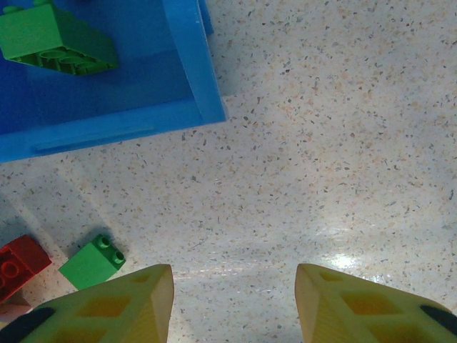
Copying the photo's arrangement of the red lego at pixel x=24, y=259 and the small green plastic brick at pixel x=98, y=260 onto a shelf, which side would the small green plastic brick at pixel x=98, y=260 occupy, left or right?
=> right
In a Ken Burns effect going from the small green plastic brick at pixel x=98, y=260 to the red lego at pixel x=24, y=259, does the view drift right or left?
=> left
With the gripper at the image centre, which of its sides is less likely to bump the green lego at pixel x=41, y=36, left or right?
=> right
